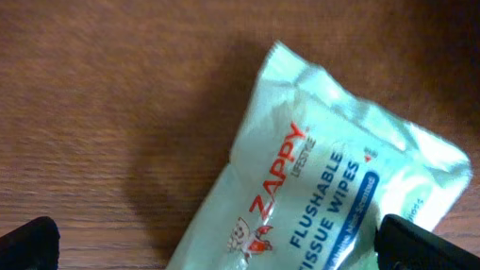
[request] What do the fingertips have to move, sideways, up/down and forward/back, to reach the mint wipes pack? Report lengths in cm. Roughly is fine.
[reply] 4 cm right, then 2 cm up, then 1 cm forward
